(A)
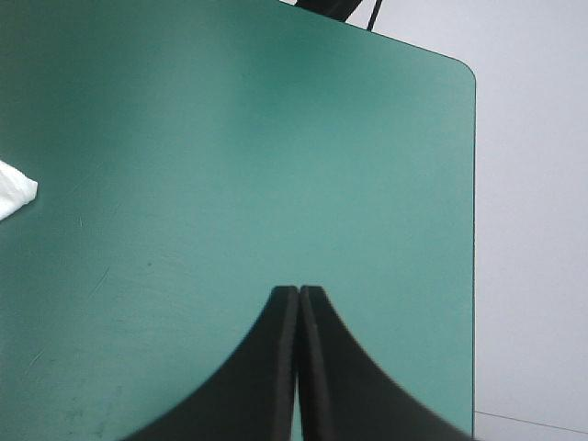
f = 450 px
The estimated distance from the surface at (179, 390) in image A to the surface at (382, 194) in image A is 29 centimeters.
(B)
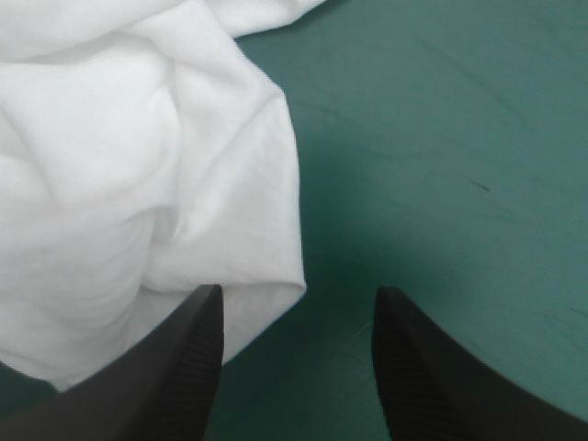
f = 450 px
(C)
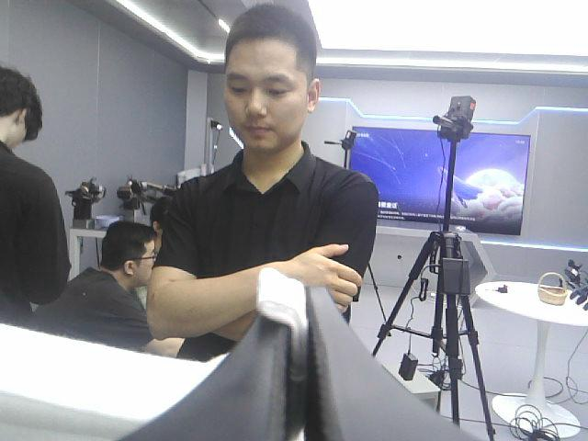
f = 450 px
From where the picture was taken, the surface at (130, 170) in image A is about 45 centimeters away.
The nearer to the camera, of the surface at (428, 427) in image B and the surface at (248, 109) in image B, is the surface at (428, 427) in image B.
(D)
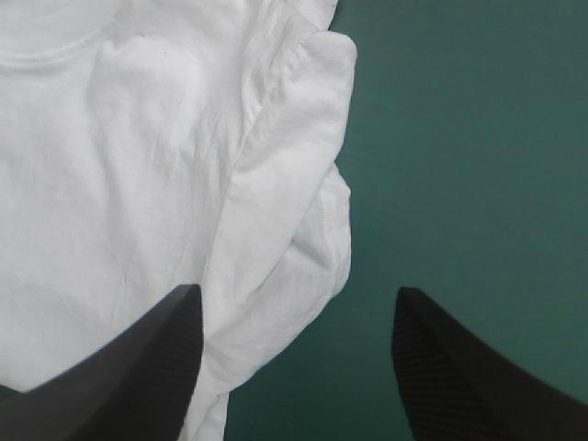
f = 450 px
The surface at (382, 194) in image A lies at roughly 51 centimeters from the camera.
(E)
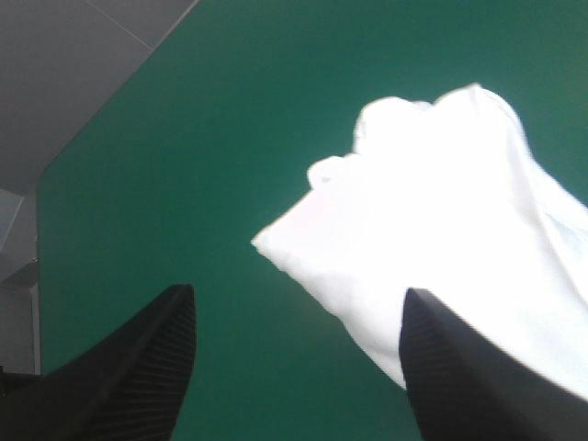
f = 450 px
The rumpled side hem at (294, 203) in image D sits 25 centimeters from the camera.
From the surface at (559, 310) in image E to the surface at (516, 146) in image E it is 9 centimeters.
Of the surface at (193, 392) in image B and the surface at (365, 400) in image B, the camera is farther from the surface at (365, 400) in image B.
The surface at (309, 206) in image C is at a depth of 77 centimeters.
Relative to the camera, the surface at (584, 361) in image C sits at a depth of 311 centimeters.
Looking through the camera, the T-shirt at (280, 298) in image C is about 11 centimeters away.
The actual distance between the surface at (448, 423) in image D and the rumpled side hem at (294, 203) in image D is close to 17 centimeters.
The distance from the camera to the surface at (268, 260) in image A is 45 centimeters.
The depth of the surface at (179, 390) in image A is 39 centimeters.
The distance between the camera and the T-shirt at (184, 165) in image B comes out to 14 centimeters.
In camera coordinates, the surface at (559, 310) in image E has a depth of 22 centimeters.
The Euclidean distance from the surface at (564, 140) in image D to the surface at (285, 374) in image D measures 21 centimeters.
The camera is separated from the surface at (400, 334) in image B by 10 centimeters.
